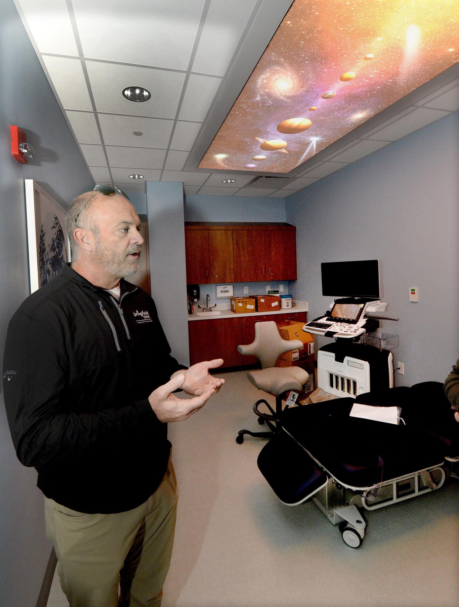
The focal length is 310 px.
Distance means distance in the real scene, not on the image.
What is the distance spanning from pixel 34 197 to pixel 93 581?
5.13 feet

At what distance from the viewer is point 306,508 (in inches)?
81.6

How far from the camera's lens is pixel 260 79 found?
2.08 meters

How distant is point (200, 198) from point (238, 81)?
3144mm

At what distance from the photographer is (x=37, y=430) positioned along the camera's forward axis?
2.71ft

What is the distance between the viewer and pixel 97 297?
110cm

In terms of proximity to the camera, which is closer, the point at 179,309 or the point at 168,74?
the point at 168,74

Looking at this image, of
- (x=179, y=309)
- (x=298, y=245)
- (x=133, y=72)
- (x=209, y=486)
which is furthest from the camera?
(x=298, y=245)

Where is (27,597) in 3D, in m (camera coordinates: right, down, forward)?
(-0.87, 1.27, 1.31)

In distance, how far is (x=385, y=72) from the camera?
2.05m

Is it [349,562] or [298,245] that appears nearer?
[349,562]

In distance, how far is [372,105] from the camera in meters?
2.45

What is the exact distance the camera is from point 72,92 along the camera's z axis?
7.01ft

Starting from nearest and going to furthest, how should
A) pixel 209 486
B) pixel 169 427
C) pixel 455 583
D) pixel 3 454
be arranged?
pixel 3 454, pixel 455 583, pixel 209 486, pixel 169 427

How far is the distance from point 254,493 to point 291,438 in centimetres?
51

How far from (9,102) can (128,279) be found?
321 centimetres

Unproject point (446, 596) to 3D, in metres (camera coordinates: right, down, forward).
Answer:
(1.05, 1.42, 1.47)

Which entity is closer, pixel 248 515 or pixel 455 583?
pixel 455 583

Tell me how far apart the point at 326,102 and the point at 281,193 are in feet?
9.22

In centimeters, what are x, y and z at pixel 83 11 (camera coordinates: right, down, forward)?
(-72, -144, 151)

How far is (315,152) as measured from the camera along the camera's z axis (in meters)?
3.42

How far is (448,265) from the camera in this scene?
2730 mm

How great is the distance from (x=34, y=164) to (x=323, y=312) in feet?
13.1
